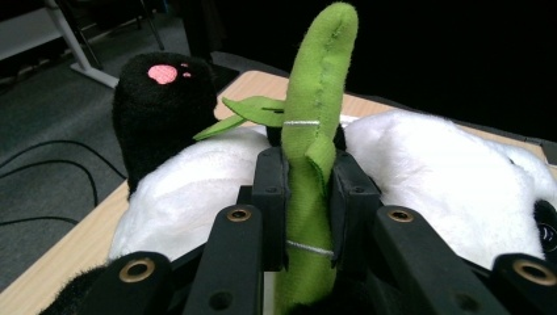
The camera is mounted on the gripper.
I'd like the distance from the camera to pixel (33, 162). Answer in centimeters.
Approximately 128.2 centimeters
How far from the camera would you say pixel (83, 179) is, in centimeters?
Approximately 122.2 centimeters
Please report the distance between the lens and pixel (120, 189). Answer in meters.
Approximately 0.397 meters
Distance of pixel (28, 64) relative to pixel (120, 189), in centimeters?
Approximately 207.4 centimeters
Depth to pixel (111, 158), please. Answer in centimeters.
Approximately 130.7 centimeters
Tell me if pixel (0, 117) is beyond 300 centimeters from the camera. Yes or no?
No
